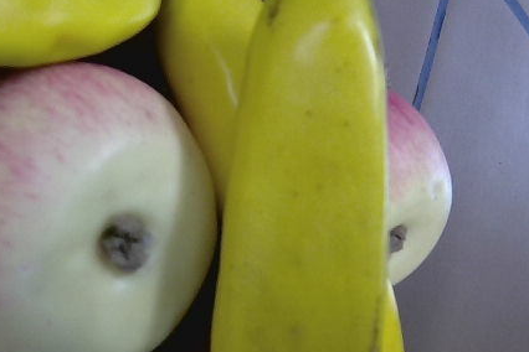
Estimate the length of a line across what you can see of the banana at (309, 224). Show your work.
True span ≈ 3.2 cm
Edges: (223, 216), (384, 231)
Span in the image = √((384 − 223)² + (231 − 216)²) = 162 px
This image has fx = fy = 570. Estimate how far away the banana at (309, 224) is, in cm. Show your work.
Depth = focal length × true span ÷ span in the image = 570 × 3.2 ÷ 162 = 11.3 cm
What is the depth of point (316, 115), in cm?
10.5
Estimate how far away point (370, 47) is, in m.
0.11
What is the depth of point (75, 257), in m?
0.12
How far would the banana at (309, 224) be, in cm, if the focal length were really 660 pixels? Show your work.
Depth = focal length × true span ÷ span in the image = 660 × 3.2 ÷ 162 = 13.0 cm
